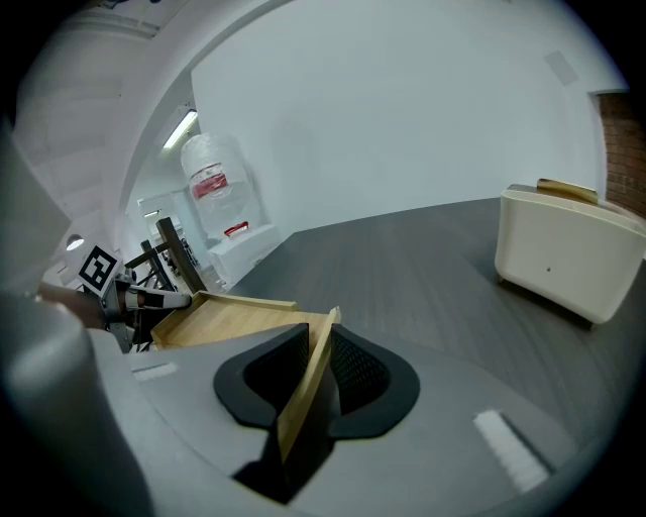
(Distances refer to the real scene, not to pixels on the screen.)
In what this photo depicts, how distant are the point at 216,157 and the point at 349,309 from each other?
0.66 metres

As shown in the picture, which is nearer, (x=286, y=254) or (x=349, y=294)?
(x=349, y=294)

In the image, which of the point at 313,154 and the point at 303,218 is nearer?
the point at 313,154

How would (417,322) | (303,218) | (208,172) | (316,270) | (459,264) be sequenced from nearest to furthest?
(417,322) → (459,264) → (316,270) → (208,172) → (303,218)

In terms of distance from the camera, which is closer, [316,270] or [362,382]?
[362,382]

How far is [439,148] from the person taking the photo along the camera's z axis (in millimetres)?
430

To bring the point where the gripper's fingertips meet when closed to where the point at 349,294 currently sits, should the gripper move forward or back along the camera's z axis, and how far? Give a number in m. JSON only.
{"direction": "forward", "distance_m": 0.146}

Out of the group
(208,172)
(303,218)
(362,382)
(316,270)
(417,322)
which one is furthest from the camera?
(303,218)

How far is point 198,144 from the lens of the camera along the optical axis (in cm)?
39.8

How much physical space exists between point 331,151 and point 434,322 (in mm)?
634

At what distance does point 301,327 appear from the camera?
0.10 metres

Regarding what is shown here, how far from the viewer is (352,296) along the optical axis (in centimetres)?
24.6

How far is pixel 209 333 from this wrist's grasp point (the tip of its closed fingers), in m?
0.15

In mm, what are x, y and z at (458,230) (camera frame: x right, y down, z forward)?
(332, -58, 312)

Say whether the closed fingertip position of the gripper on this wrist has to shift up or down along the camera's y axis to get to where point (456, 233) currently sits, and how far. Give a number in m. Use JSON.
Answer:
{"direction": "up", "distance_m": 0.102}

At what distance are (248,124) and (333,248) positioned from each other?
0.71m

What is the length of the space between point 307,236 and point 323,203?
166 millimetres

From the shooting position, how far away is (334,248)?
439mm

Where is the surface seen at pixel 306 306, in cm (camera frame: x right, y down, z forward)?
(-3.4, 9.0, 25.6)

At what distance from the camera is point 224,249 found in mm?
494

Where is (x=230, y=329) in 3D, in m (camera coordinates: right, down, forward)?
(-0.108, 0.086, 0.149)

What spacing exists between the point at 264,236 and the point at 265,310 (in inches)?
19.80

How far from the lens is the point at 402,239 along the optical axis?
1.210 ft

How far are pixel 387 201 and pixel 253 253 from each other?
56.9 cm

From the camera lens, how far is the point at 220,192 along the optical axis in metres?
0.48

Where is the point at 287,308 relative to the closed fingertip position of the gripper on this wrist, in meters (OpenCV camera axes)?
(-0.033, 0.003, 0.045)

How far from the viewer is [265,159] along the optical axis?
0.62 metres
